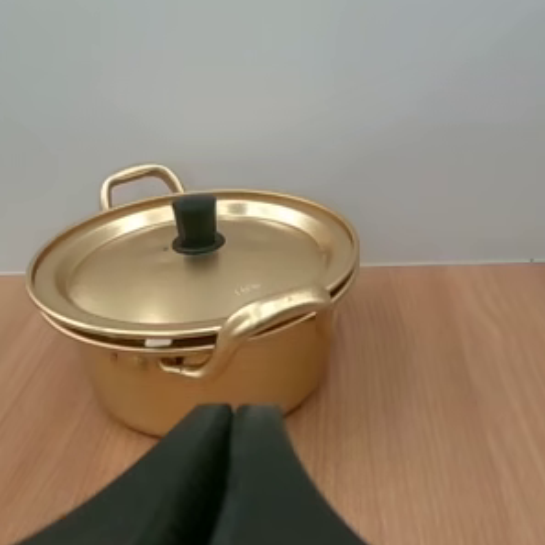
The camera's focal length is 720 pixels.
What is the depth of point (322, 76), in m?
0.45
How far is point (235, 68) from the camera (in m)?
0.45
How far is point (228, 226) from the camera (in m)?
0.40
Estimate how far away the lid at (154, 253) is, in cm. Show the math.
Physical span ≈ 16.7 cm
Opposite edges: (41, 253), (356, 253)
Span in the image = 356 − 41 = 315 px
Depth = focal length × physical span / span in the image = 720 × 16.7 / 315 = 38.2 cm
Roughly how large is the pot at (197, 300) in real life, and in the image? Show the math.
Physical span ≈ 15.6 cm
Opposite edges: (28, 270), (330, 339)
Span in the image = √((330 − 28)² + (339 − 270)²) = 310 px
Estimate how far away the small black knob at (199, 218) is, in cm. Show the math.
Physical span ≈ 3.1 cm
Opposite edges: (199, 193), (199, 254)
Span in the image = 254 − 193 = 61 px
Depth = focal length × physical span / span in the image = 720 × 3.1 / 61 = 36.6 cm
